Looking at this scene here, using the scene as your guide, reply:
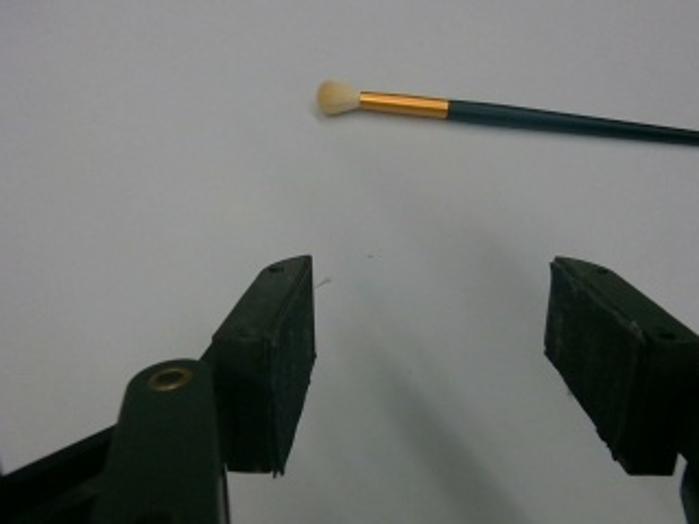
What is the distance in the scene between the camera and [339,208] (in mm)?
176

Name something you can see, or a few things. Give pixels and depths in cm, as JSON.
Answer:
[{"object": "brush", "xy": [496, 112], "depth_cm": 18.3}]

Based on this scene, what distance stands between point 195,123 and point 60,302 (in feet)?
0.268

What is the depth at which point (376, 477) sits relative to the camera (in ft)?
0.461

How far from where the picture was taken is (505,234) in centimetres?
16.9

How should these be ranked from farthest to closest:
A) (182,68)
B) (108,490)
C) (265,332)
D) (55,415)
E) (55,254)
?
(182,68), (55,254), (55,415), (265,332), (108,490)

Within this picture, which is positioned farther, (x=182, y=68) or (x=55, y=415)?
(x=182, y=68)

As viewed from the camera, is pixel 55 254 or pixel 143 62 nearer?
pixel 55 254

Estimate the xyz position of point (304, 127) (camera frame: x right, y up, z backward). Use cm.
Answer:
(-1.7, 5.3, -19.1)

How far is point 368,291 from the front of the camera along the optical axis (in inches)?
6.42

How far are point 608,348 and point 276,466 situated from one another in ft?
0.188

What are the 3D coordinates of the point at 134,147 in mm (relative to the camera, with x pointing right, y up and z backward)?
(-82, 44, -190)

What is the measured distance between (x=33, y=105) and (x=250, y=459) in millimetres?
190

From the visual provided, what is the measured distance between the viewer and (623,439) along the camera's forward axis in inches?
2.81

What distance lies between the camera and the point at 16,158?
190 mm

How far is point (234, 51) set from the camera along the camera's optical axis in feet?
0.680

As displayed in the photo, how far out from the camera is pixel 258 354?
0.071m
